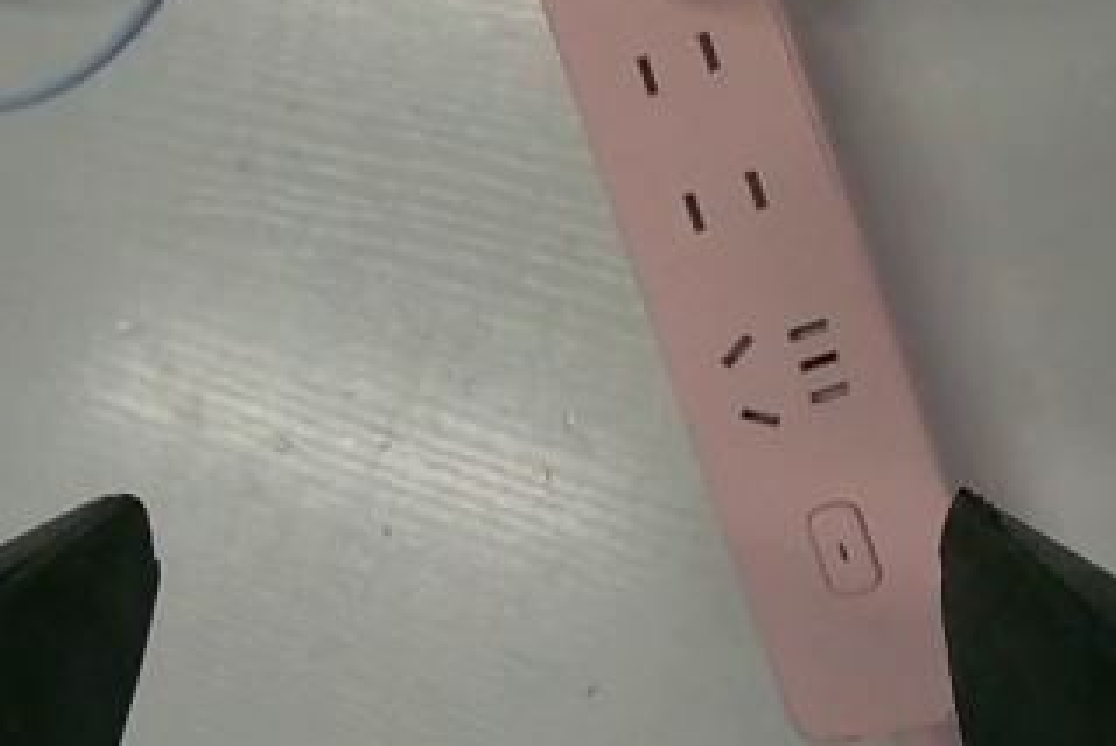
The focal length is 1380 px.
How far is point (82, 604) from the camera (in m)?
0.13
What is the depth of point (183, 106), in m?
0.33
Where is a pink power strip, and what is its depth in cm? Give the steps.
Position in the image: (687, 78)
Endpoints: (658, 341), (873, 267)
Size in the image = sqrt((873 - 658)**2 + (341 - 267)**2) = 227 px
True size ~ 4.4 cm
Depth = focal length * true size / size in the image = 1380 * 4.4 / 227 = 26.7 cm
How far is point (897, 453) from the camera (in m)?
0.26
